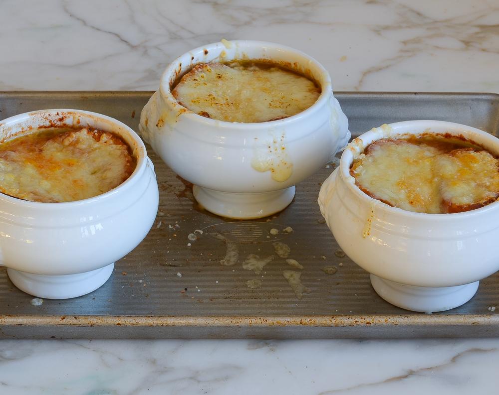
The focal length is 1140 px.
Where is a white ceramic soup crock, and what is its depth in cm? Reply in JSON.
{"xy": [244, 142], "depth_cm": 75.7}
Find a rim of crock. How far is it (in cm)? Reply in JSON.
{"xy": [246, 44], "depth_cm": 84.0}
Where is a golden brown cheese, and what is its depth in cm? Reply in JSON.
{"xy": [244, 91], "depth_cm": 80.6}
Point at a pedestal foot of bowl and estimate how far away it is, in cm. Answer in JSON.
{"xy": [61, 283], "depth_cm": 73.3}
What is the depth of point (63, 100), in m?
0.89
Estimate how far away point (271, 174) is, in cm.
77.0
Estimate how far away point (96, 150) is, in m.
0.74
